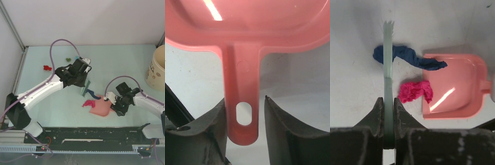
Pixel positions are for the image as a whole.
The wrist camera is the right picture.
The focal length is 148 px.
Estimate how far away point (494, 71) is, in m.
0.332
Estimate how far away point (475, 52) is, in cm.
31.9
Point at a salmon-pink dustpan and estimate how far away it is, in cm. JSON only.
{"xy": [455, 85], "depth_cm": 33.2}
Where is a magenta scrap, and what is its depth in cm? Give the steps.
Position in the image: (414, 91)
Edges: (399, 91), (433, 91)
Apparent size = 433 - 399 = 34 px
Physical size ≈ 7.1 cm
Depth = focal length * physical size / apparent size = 148 * 7.1 / 34 = 30.9 cm
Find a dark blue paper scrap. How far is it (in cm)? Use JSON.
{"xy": [411, 56], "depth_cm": 30.2}
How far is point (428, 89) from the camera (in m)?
0.309
